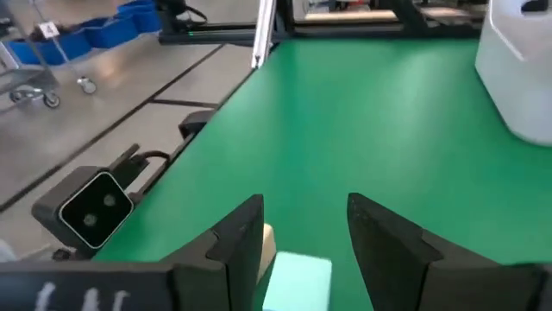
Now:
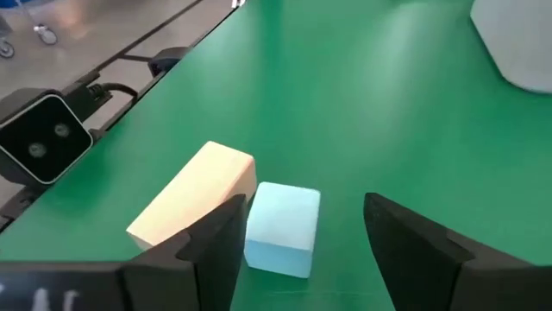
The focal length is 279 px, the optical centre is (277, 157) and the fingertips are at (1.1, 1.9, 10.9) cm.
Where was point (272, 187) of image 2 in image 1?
[288, 257]
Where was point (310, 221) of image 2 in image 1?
[322, 294]
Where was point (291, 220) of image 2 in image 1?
[306, 293]
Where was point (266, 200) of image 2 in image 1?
[283, 272]
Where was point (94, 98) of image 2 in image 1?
[134, 165]
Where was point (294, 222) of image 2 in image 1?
[308, 295]
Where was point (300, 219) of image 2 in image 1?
[314, 291]
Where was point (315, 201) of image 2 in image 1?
[327, 272]
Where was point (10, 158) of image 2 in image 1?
[70, 229]
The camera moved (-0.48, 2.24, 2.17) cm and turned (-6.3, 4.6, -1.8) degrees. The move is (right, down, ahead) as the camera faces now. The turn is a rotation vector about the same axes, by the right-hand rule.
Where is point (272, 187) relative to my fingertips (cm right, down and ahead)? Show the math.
Match in image 1: (288, 257)
Lens distortion: small
Corrected for the turn = (288, 257) rotated by (6.3, -4.6, 1.8) degrees = (263, 224)
Shift in y = 224 - 187 = 37 px
Pixels from centre = 224 - 157 = 67 px
Depth = (focal length * move down - pixels from centre * move ahead) / shift = (279 * 2.24 - 67 * 2.17) / 37 = (624.96 - 145.39) / 37 = 479.57 / 37 = 13.0 cm
Right of the camera = (x - centre x) * depth / focal length = (272 - 277) * 13.0 / 279 = -0.2 cm
Down from the camera = (y - centre y) * depth / focal length = (187 - 157) * 13.0 / 279 = 1.4 cm
From the fingertips = (right, down, depth) - fingertips = (-0.2, 1.4, 13.0) - (1.1, 1.9, 10.9) = (-1.3, -0.5, 2.1) cm
Would the fingertips close on that exact spot? no
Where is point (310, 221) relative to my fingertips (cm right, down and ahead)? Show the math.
Match in image 1: (322, 294)
Lens distortion: small
Corrected for the turn = (322, 294) rotated by (6.3, -4.6, 1.8) degrees = (294, 258)
Shift in y = 258 - 221 = 37 px
Pixels from centre = 258 - 157 = 101 px
Depth = (focal length * move down - pixels from centre * move ahead) / shift = (279 * 2.24 - 101 * 2.17) / 37 = (624.96 - 219.17) / 37 = 405.79 / 37 = 11.0 cm
Right of the camera = (x - centre x) * depth / focal length = (310 - 277) * 11.0 / 279 = 1.3 cm
Down from the camera = (y - centre y) * depth / focal length = (221 - 157) * 11.0 / 279 = 2.5 cm
From the fingertips = (right, down, depth) - fingertips = (1.3, 2.5, 11.0) - (1.1, 1.9, 10.9) = (0.2, 0.6, 0.1) cm
Would the fingertips close on that exact spot? yes
